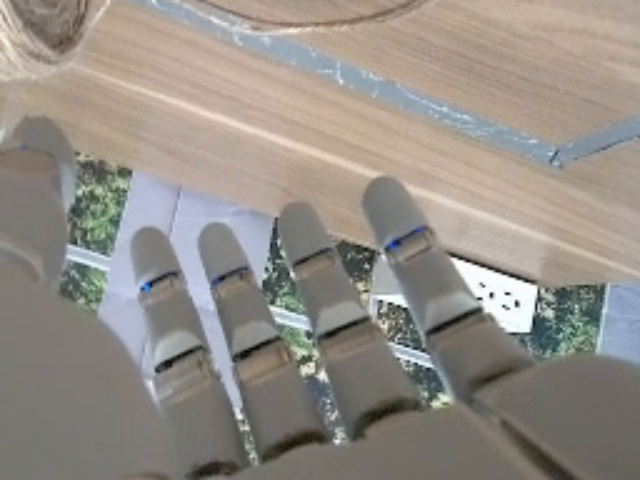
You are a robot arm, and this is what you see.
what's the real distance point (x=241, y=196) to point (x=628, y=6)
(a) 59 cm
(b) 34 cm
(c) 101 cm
(b)
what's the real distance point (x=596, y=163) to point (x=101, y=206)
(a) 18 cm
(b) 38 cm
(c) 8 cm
(b)
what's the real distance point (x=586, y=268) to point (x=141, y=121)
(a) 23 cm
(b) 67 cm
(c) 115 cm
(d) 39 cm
(d)
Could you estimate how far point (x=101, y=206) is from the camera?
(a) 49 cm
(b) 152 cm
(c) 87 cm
(a)
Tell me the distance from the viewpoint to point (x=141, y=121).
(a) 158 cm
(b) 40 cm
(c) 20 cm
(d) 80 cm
(b)
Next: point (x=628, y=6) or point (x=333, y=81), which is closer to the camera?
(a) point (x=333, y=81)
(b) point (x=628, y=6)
(b)
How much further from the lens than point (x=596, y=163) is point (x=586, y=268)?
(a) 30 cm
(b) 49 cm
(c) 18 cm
(c)
